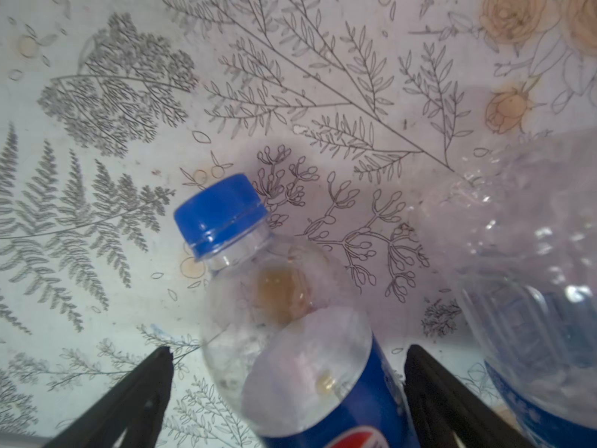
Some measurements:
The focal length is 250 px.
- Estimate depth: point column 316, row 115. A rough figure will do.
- about 5 inches
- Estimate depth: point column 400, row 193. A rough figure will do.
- about 5 inches
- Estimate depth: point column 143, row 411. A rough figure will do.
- about 3 inches
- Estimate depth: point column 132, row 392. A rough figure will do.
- about 3 inches
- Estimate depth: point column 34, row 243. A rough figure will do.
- about 5 inches
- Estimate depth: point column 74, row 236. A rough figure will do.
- about 5 inches
